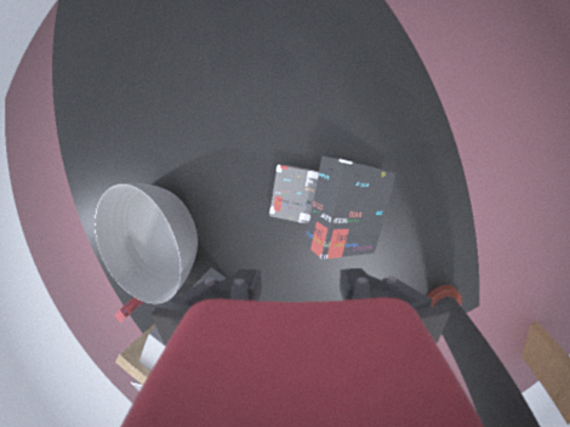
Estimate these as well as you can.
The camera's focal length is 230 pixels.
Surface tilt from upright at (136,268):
15°
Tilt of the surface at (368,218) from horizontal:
34°
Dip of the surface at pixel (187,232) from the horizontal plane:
77°
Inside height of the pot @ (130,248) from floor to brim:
8.6 centimeters
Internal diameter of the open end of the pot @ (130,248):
22.7 centimeters
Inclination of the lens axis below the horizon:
73°
